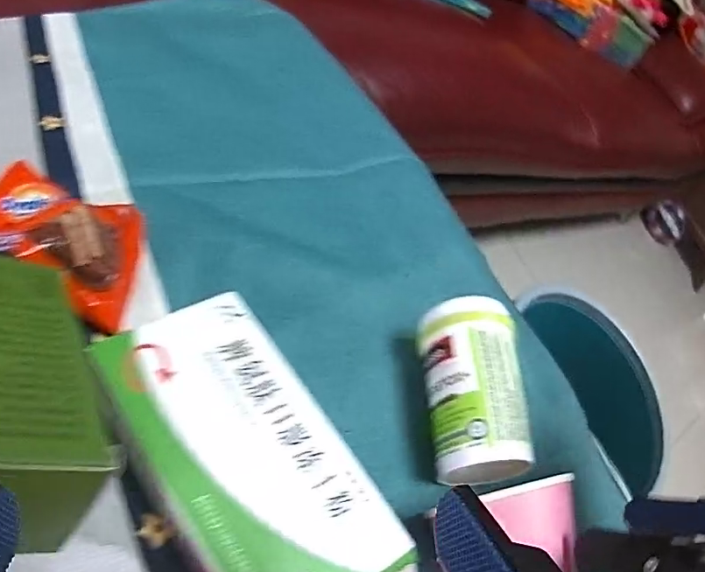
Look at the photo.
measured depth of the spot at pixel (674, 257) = 181.2 cm
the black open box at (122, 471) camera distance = not visible
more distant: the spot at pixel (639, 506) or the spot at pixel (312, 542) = the spot at pixel (639, 506)
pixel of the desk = (257, 129)
